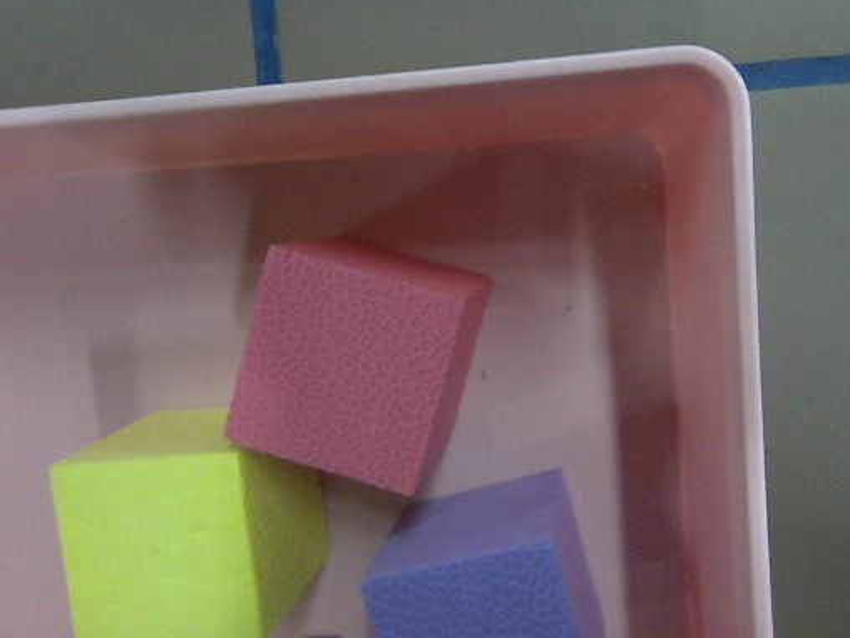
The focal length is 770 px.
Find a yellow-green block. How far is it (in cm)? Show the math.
Pixel: (194, 536)
Opposite edges: (59, 523), (323, 523)
Apparent span = 323 − 59 = 264 px
Physical span ≈ 8.7 cm
Distance = focal length × physical span ÷ apparent span = 770 × 8.7 ÷ 264 = 25.4 cm
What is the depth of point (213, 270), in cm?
29.7
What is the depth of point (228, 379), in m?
0.299
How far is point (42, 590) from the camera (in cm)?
31.2
